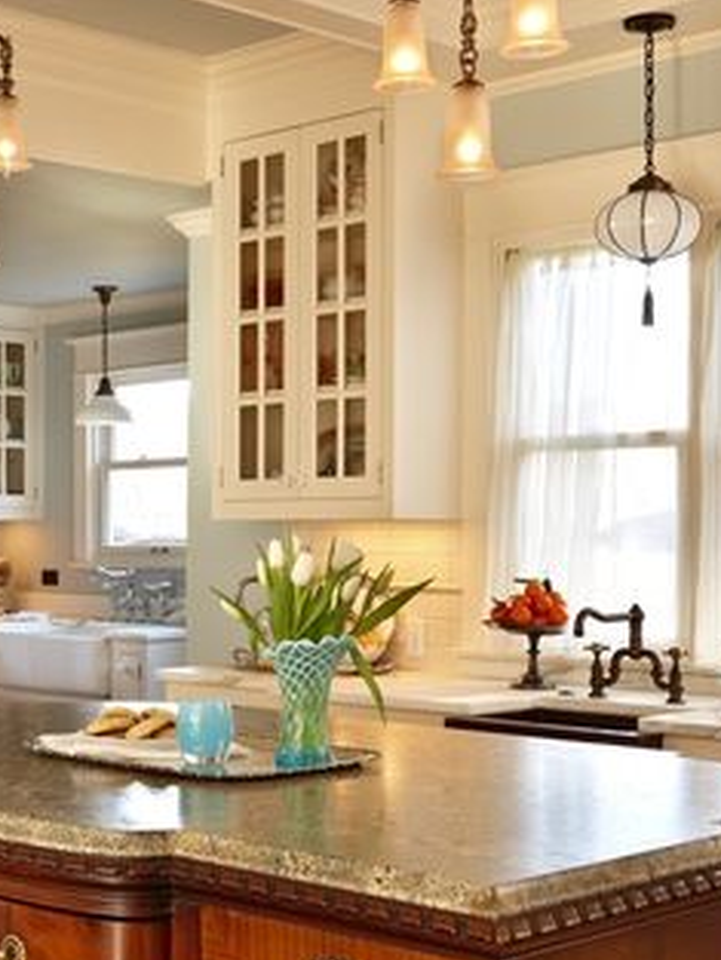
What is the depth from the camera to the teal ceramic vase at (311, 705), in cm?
287.5
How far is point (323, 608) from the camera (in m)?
2.86
